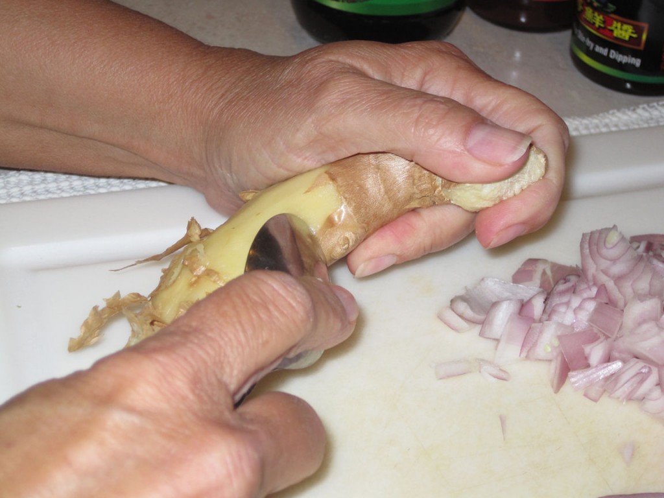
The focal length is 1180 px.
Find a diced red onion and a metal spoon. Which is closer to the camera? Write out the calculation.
Diced red onion: at (592, 374), depth ≈ 34.9 cm
Metal spoon: at (289, 259), depth ≈ 31.1 cm
Compare the depths: 31.1 < 34.9
Closer: metal spoon
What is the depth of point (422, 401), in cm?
34.5
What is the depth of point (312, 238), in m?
0.330
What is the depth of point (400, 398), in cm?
34.6
